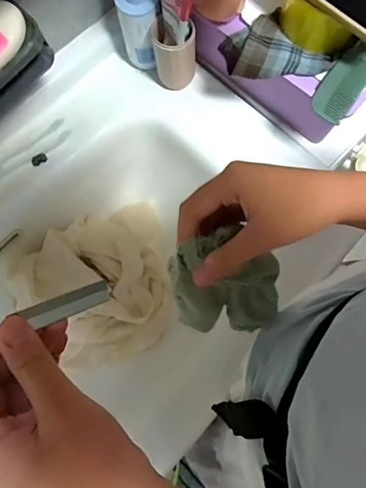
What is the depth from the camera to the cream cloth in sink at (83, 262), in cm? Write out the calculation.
Edges: (15, 307), (167, 269)
Real span across the view ~ 24.0 cm
Apparent span = sqrt((167 - 15)**2 + (307 - 269)**2) = 157 px
Focal length ~ 410 px
Distance from the camera = focal length * real span / apparent span = 410 * 24.0 / 157 = 62.7 cm
